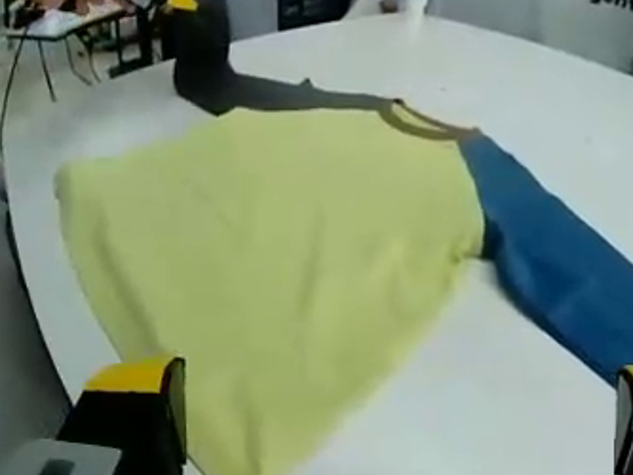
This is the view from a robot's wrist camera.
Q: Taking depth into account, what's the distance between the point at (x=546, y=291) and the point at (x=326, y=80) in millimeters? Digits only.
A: 463
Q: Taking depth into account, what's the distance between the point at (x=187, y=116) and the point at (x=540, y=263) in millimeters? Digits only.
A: 444
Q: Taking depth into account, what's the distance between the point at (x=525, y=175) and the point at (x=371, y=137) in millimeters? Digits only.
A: 174
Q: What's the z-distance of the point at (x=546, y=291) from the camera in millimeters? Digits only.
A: 254
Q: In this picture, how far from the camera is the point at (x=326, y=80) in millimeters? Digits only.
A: 587
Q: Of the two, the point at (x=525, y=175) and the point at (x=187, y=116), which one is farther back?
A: point at (x=187, y=116)
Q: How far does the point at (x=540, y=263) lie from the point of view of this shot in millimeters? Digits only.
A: 276
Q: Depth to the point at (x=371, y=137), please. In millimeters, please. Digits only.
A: 435
